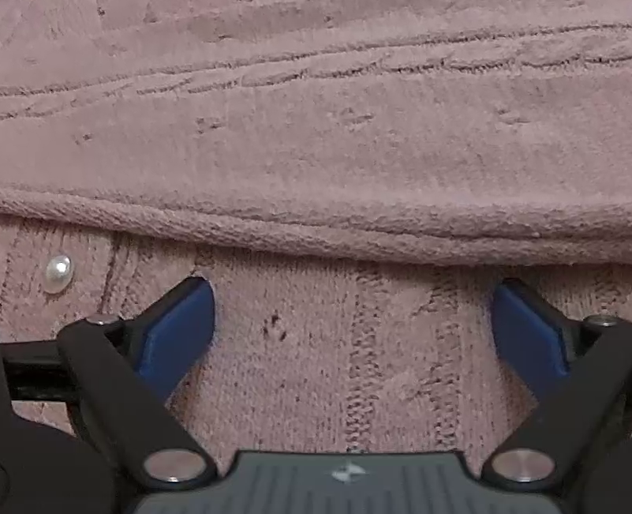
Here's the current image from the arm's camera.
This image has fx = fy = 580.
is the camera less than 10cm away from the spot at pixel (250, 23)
no
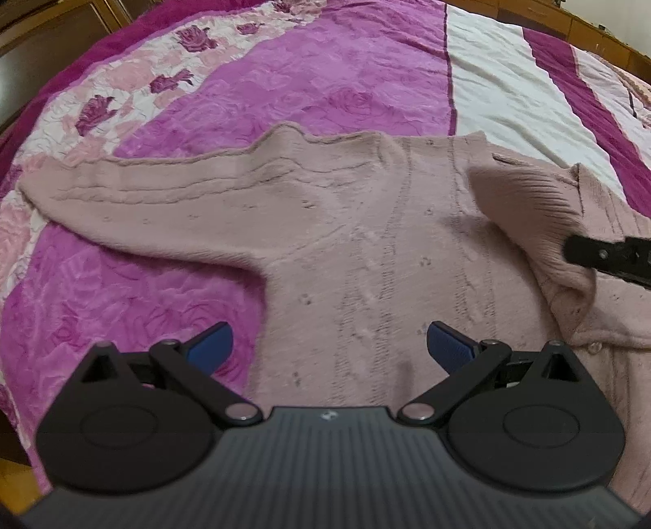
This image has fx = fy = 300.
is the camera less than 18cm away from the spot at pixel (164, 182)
no
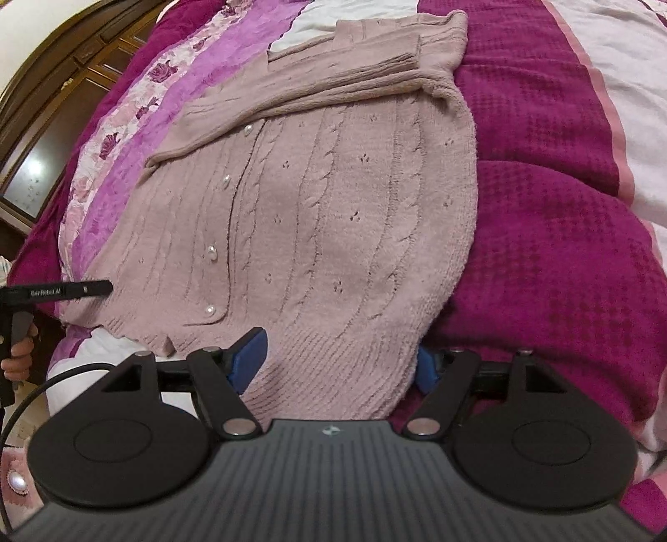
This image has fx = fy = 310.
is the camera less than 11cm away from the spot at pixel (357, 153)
no
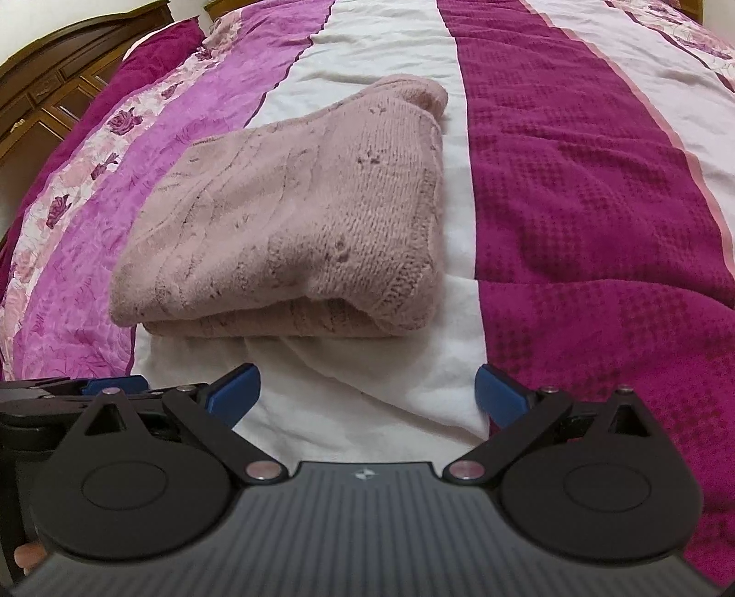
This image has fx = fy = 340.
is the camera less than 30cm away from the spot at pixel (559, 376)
yes
